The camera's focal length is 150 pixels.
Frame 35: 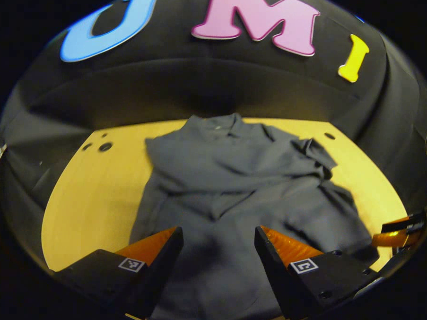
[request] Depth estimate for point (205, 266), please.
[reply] 16 centimeters
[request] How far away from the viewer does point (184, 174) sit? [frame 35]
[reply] 27 centimeters
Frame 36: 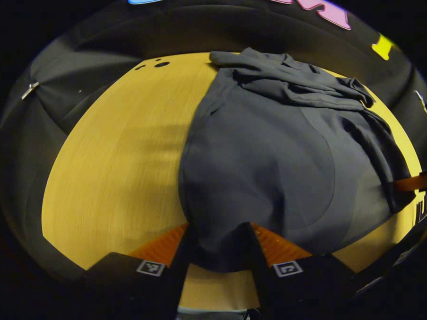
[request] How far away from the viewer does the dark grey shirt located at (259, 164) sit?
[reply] 17 centimeters
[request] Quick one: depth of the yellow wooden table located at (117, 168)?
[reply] 19 centimeters
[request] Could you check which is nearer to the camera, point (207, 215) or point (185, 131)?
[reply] point (207, 215)
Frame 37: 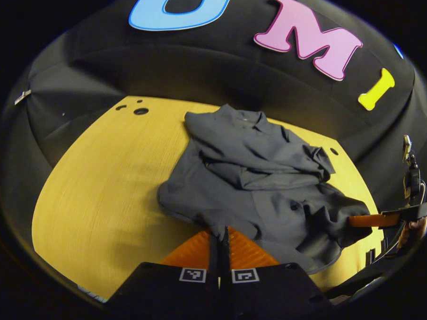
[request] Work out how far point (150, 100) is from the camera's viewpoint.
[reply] 55 centimeters
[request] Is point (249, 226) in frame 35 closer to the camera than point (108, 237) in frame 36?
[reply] nope
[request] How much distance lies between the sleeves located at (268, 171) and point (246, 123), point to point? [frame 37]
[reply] 27 centimeters
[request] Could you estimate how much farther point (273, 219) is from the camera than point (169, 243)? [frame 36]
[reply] 4 centimeters
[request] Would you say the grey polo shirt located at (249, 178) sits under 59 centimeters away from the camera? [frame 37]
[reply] yep
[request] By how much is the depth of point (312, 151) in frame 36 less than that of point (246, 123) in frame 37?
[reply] 35 centimeters
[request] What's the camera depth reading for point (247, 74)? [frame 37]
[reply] 41 centimeters
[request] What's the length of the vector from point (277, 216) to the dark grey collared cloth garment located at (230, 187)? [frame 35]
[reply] 10 centimeters
